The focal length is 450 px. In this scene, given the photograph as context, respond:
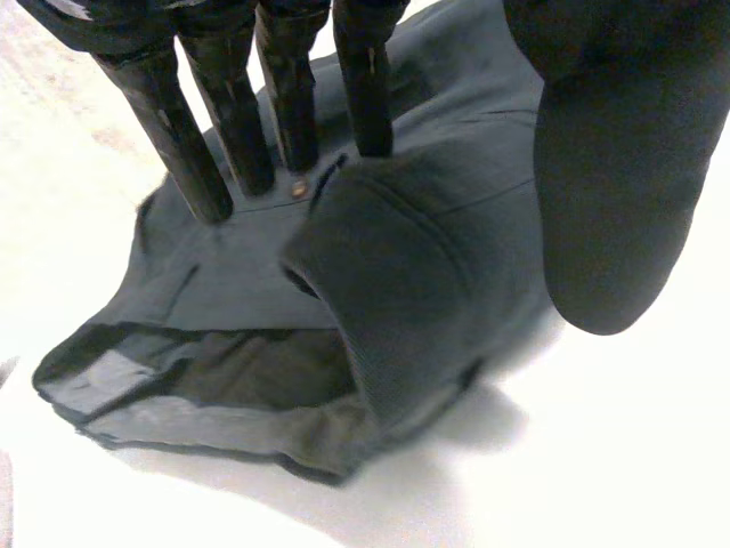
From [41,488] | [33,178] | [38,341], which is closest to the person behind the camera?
[41,488]

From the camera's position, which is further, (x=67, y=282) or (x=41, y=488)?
(x=67, y=282)

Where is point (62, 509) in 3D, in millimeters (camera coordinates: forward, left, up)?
(235, 161, -123)

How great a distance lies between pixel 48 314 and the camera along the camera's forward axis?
0.495 meters

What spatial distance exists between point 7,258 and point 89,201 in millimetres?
130

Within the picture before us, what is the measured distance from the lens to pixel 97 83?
0.646 m

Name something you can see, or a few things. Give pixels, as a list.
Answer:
- button (298, 188)

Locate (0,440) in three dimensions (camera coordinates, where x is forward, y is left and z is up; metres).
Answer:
(0.304, 0.250, -0.111)

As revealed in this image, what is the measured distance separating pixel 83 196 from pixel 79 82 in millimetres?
160

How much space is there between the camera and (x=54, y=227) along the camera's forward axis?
0.641 m

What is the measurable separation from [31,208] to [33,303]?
146mm

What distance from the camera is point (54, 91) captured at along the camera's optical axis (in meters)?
0.615

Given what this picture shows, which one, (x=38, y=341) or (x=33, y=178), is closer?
(x=38, y=341)

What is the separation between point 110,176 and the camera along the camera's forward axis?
2.218ft

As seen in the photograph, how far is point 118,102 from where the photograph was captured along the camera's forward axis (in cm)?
66.5

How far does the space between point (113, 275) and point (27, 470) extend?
27.4 centimetres

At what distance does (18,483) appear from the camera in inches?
10.31

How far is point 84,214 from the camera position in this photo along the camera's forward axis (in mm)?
662
